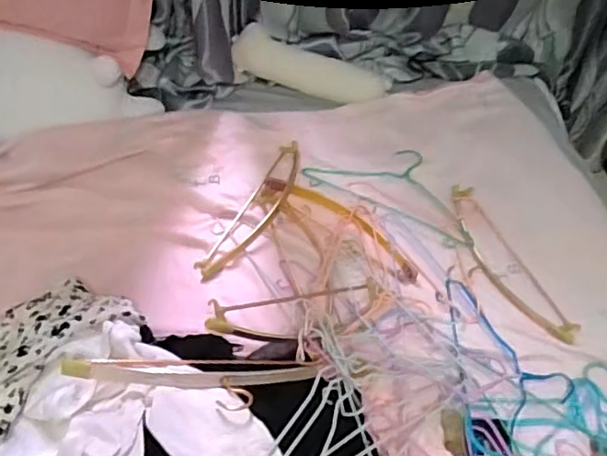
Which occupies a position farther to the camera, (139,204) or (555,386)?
(139,204)

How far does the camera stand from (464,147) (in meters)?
1.24

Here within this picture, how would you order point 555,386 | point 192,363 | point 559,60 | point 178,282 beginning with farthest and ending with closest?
point 559,60, point 178,282, point 555,386, point 192,363

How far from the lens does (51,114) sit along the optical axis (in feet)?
3.81

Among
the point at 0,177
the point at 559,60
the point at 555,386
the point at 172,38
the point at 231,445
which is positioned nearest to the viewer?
the point at 231,445

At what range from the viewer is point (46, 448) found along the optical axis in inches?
28.60

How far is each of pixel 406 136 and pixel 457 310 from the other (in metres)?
0.43

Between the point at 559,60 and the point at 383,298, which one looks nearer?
the point at 383,298

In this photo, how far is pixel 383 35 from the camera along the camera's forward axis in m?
1.41

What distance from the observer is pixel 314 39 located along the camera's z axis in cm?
137.1

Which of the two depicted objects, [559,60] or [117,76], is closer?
[117,76]

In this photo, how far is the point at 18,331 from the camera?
84.0cm

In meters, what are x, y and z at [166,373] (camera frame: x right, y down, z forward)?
(-0.188, 0.199, 0.795)

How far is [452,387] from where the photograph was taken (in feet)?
3.04

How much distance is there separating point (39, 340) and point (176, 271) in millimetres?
288

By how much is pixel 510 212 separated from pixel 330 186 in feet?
1.19

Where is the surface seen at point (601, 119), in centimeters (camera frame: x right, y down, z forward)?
(83.2, -30.4, 162.3)

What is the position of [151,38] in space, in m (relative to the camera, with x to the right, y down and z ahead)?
(-0.330, -0.411, 1.261)

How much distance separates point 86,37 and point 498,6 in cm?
98.1

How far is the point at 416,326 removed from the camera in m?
0.99

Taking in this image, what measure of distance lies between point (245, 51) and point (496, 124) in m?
0.58

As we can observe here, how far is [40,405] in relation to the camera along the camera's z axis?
2.597 feet

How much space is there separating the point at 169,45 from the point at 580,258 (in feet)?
3.20
